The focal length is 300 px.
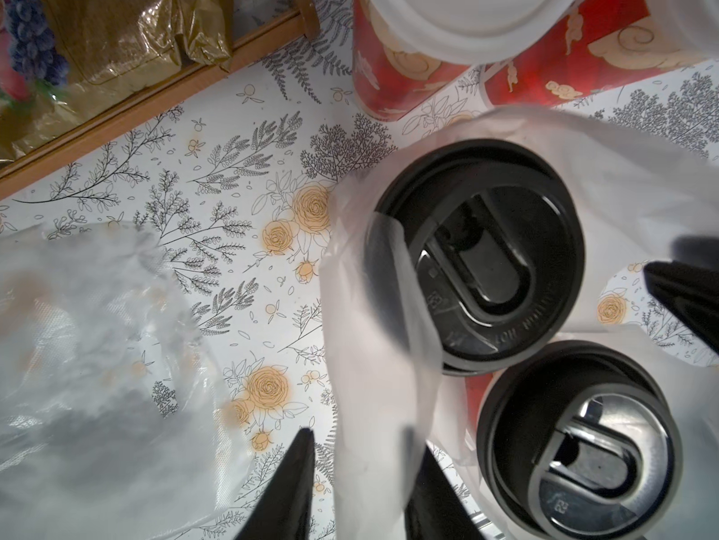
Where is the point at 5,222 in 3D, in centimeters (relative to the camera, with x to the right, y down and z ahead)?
(-29.6, -3.8, 24.6)

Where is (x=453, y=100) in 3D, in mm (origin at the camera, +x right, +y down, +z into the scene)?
(83, -141, 270)

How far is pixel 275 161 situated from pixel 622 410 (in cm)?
26.9

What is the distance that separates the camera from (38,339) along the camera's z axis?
10.50 inches

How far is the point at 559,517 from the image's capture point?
13.3cm

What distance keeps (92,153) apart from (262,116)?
0.142m

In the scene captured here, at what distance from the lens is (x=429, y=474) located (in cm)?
7.3

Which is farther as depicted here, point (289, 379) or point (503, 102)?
point (289, 379)

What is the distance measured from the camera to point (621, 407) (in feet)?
0.431

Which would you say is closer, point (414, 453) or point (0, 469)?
point (414, 453)

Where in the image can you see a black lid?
[473,261]

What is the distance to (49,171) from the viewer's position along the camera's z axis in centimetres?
22.9

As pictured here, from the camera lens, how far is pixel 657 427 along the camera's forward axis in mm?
131

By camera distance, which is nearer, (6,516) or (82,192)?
(82,192)

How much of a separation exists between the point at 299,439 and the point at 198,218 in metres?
0.235

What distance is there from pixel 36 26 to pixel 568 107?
40.6cm

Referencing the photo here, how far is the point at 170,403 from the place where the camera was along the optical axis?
0.291 meters

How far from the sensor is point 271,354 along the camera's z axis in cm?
29.6
